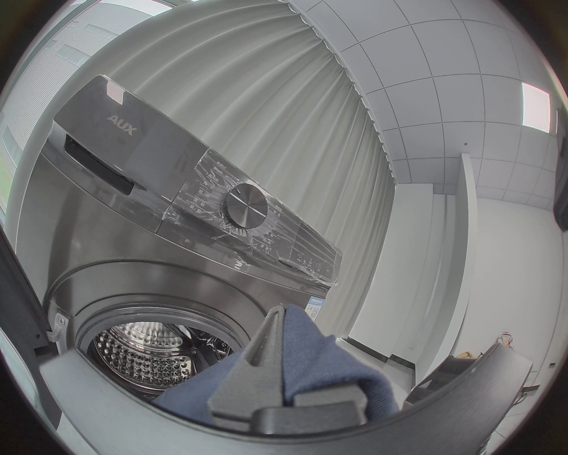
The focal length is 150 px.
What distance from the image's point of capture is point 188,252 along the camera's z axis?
16.7 centimetres

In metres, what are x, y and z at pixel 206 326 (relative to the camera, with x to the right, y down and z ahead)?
(-0.116, 0.150, 0.191)

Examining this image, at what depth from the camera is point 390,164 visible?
7.419 ft

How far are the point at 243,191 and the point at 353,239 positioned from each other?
1.507 metres

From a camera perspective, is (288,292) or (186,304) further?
(288,292)

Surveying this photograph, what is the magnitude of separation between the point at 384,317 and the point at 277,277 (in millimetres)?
2409

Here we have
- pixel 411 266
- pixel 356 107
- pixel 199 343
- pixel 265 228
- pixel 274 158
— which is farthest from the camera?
pixel 411 266

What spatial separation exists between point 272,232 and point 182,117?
0.692 m

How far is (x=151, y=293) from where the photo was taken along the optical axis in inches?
5.88

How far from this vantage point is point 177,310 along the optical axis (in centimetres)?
16.8

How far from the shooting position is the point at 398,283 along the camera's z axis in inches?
72.41

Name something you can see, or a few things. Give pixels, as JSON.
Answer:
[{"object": "navy cloth", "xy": [332, 362]}]

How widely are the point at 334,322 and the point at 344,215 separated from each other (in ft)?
4.088

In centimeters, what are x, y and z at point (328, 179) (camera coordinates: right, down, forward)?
(35.0, -37.1, 114.3)

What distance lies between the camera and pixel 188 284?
177 mm

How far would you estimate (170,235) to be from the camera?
0.152 m

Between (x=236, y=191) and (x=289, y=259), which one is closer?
(x=236, y=191)

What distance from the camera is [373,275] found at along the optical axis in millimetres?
2092
